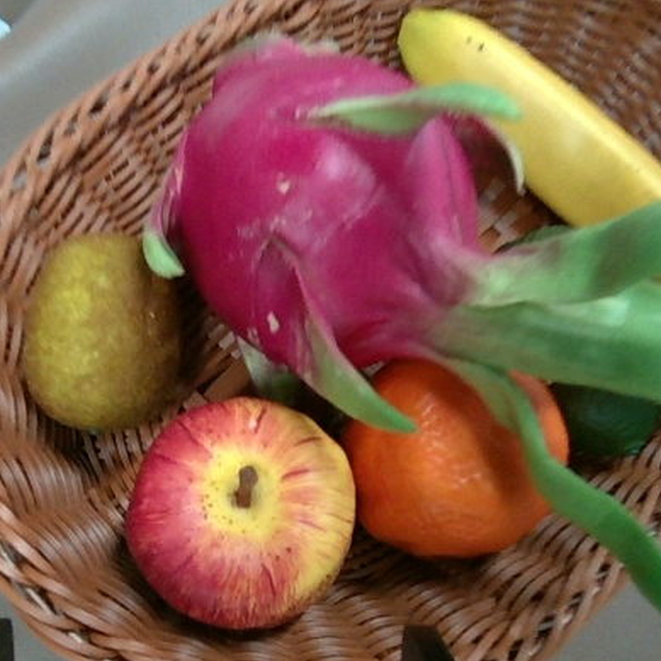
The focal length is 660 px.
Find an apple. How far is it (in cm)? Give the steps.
Location: (238, 524)
Edges: (210, 624), (273, 404)
Span in the image = √((273 − 210)² + (624 − 404)²) = 229 px
True span ≈ 6.7 cm
Distance = focal length × true span / span in the image = 660 × 6.7 / 229 = 19.3 cm
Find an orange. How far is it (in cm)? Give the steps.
Location: (446, 490)
Edges: (368, 529), (491, 417)
Span in the image = √((491 − 368)² + (529 − 417)²) = 166 px
True span ≈ 5.4 cm
Distance = focal length × true span / span in the image = 660 × 5.4 / 166 = 21.5 cm
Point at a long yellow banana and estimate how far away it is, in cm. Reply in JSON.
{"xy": [587, 167], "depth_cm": 26.1}
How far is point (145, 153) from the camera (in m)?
0.253
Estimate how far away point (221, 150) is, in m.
0.198
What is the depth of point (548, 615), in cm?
20.1
